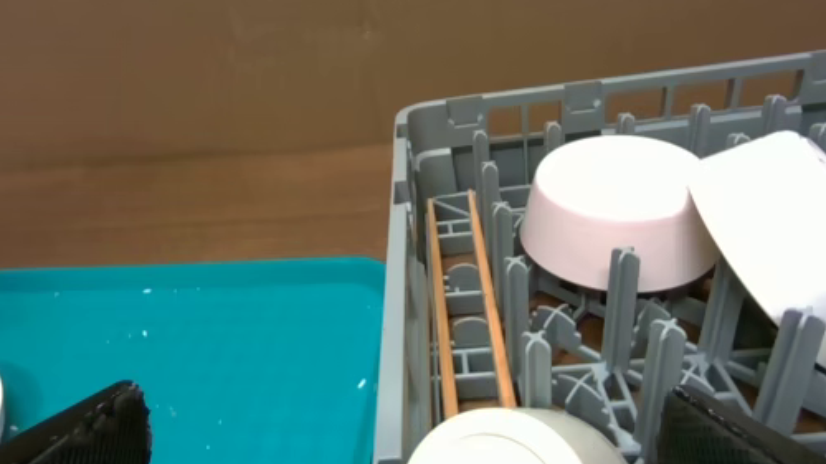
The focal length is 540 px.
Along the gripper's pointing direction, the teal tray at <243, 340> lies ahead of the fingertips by 0.227 m.
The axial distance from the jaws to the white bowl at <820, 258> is 0.117 m.
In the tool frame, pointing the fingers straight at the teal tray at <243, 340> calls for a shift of 0.110 m left and 0.160 m down.
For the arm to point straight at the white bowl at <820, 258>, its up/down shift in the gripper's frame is 0.033 m down.
